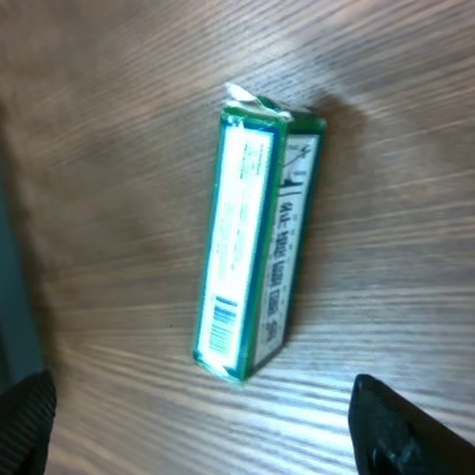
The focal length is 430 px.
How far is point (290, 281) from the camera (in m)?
0.166
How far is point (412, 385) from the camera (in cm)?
14.8
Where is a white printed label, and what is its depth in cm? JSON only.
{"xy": [301, 152], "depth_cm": 14.3}
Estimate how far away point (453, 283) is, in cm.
13.3
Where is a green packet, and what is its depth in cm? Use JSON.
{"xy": [272, 132], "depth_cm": 13.0}
